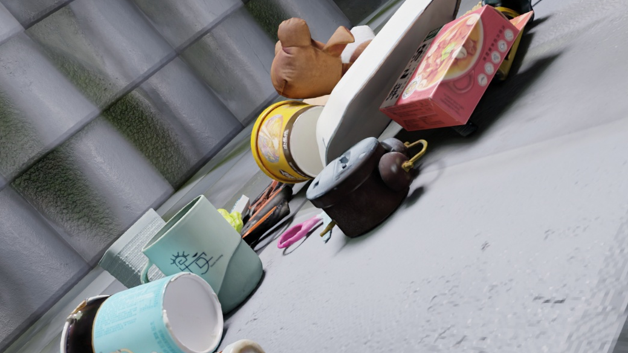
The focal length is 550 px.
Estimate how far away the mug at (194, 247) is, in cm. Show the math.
Edge pixels: (162, 227), (236, 307)
True span ≈ 11.5 cm
Span in pixels = √((236 - 162)² + (307 - 227)²) = 109 px
Distance from the camera = focal length × true span / span in pixels = 550 × 11.5 / 109 = 58.0 cm
